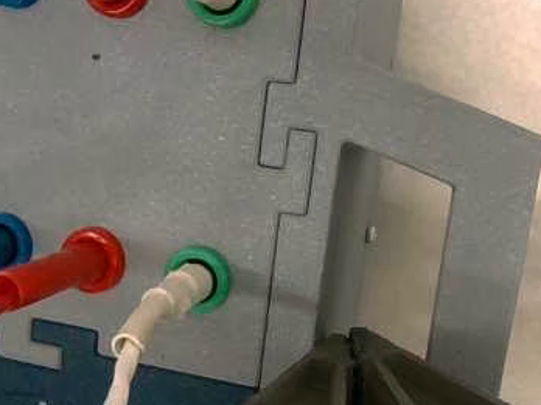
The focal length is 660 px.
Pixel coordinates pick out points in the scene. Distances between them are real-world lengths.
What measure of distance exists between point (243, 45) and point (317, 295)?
1.99 inches

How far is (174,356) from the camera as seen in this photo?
13.9 cm

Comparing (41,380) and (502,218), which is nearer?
(502,218)

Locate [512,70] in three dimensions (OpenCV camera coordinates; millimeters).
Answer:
(73, -40, 196)

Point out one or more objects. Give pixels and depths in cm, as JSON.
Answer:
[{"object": "grey handle cutout", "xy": [404, 239], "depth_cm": 20.9}]

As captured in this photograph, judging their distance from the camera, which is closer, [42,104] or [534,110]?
[42,104]

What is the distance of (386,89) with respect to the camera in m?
0.12

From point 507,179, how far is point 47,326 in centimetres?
10.1

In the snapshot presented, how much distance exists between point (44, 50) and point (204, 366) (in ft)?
0.24

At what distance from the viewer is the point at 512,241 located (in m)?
0.12

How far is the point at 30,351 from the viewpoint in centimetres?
14.8

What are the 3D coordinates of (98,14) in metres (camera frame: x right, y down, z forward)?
(-0.034, -0.037, 0.135)

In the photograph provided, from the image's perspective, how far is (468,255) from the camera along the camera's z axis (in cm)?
12.7

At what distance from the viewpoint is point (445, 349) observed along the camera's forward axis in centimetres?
13.2

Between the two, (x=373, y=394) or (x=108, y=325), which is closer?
(x=373, y=394)

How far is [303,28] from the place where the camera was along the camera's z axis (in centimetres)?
12.5

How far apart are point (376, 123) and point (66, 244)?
67mm

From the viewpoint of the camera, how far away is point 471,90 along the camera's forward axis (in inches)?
7.88
